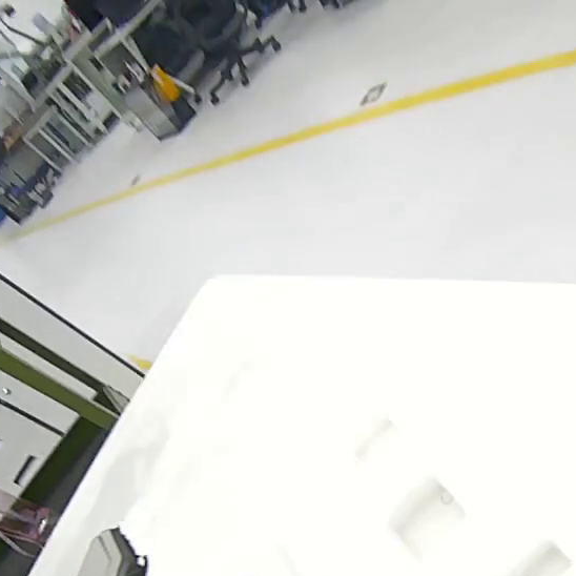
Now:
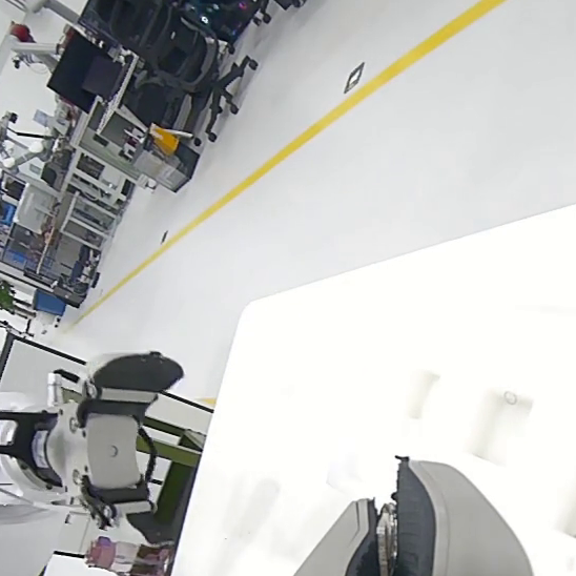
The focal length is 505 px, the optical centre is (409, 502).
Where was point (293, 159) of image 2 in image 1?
[293, 149]
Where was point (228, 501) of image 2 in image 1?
[136, 479]
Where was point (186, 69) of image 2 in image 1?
[207, 26]
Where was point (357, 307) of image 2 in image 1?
[334, 316]
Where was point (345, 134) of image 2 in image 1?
[351, 142]
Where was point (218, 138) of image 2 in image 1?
[220, 103]
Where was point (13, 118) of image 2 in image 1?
[9, 11]
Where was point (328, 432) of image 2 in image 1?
[270, 436]
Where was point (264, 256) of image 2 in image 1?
[237, 233]
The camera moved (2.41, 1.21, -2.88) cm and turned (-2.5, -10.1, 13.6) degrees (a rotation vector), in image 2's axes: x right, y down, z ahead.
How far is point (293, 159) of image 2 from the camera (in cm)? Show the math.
In image 1: (293, 149)
Lens distortion: too large to triangulate
Depth by eye ≈ 247.4 cm
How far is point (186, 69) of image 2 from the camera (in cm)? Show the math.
In image 1: (207, 26)
Lens distortion: too large to triangulate
Depth by eye ≈ 350.2 cm
